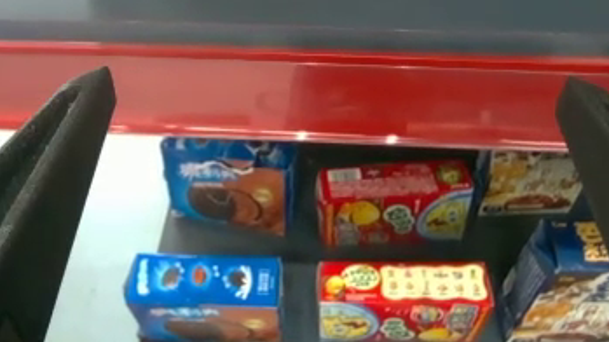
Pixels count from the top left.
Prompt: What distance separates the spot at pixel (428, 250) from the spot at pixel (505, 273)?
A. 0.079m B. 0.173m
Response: A.

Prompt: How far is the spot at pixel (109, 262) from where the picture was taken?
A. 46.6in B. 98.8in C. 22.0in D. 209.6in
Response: A.

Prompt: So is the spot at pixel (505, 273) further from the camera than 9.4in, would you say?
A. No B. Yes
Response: B.

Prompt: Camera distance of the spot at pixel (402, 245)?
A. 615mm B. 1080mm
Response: A.

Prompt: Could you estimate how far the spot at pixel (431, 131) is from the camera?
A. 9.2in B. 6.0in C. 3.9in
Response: A.

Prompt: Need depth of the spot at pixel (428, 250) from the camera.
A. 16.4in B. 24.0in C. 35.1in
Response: B.

